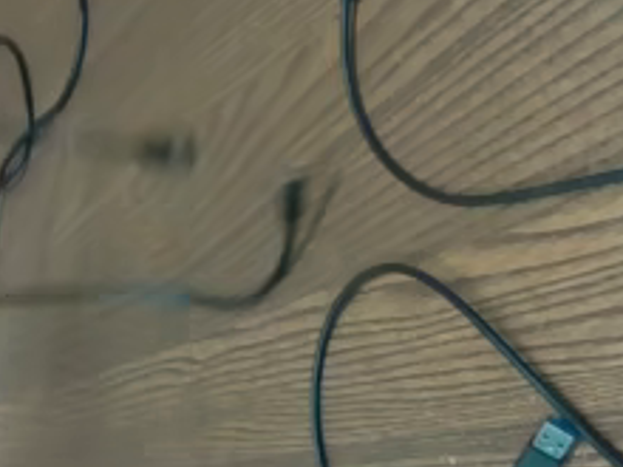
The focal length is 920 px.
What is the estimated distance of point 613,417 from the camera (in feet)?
1.018

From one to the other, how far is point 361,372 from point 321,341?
32 millimetres

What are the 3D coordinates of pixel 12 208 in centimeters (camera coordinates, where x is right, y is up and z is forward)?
(-23.3, 2.0, 77.8)

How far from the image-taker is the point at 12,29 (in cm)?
76.8

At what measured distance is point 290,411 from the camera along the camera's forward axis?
0.470 metres

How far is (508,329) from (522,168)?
6.3 centimetres

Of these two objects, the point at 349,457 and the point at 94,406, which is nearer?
the point at 349,457

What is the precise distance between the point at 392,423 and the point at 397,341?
3.7 centimetres

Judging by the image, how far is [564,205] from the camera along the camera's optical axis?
1.073 feet

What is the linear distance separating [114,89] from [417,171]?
0.977 feet

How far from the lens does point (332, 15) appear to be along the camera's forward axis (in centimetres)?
43.6

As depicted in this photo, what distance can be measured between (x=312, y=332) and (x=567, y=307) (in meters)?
0.158

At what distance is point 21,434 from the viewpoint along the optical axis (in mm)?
778

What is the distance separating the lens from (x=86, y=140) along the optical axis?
0.660m

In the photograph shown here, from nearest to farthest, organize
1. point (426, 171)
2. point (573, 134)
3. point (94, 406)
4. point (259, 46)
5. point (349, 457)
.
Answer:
1. point (573, 134)
2. point (426, 171)
3. point (349, 457)
4. point (259, 46)
5. point (94, 406)

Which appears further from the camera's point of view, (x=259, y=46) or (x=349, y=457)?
(x=259, y=46)

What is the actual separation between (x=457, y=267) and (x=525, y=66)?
3.36 inches

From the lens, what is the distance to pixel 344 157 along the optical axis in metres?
0.432

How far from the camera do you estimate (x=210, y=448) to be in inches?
21.01

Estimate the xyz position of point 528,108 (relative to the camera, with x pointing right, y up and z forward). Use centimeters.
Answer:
(8.3, 4.7, 34.1)

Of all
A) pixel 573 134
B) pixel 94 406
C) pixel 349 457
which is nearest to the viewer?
pixel 573 134

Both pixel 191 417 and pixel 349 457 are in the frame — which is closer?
pixel 349 457

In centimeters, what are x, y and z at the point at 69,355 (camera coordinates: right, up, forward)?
(-17.0, -8.8, 69.5)
